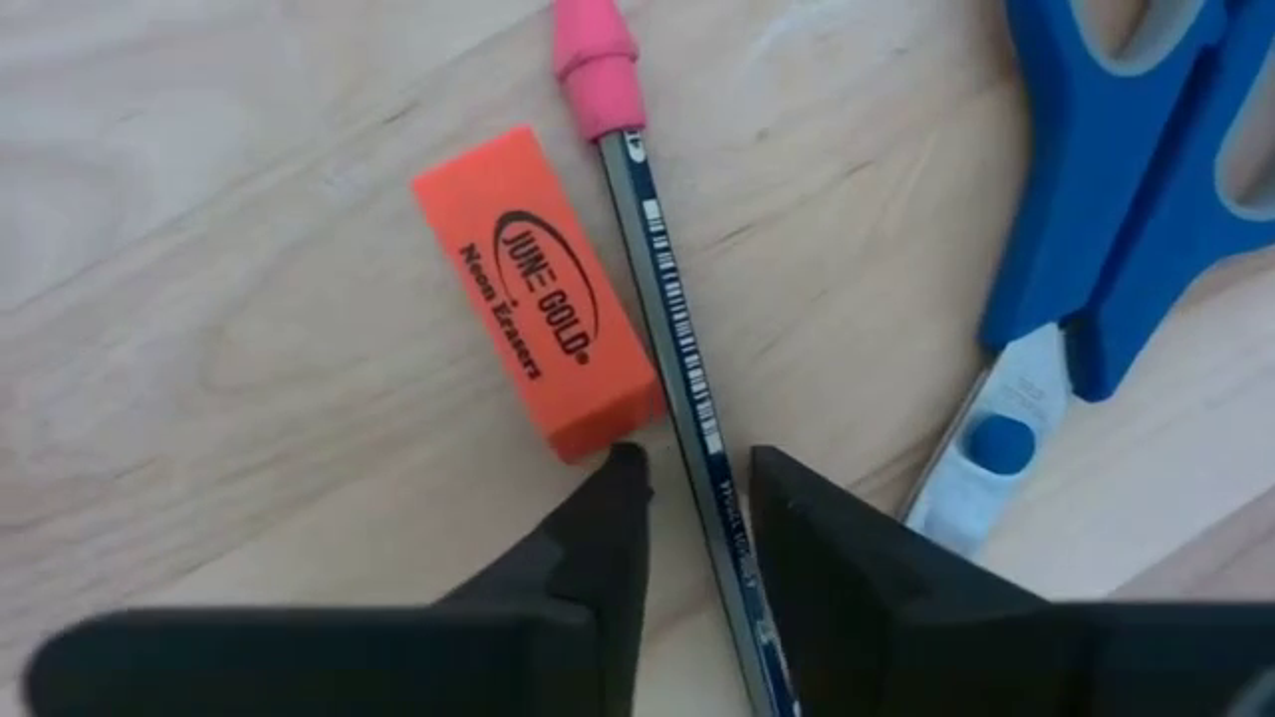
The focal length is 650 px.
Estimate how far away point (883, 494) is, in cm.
11.1
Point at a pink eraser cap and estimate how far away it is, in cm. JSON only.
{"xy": [594, 48], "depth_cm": 9.1}
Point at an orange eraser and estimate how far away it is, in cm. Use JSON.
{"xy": [493, 198], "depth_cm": 9.2}
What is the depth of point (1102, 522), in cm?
11.8
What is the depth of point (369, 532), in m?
0.101
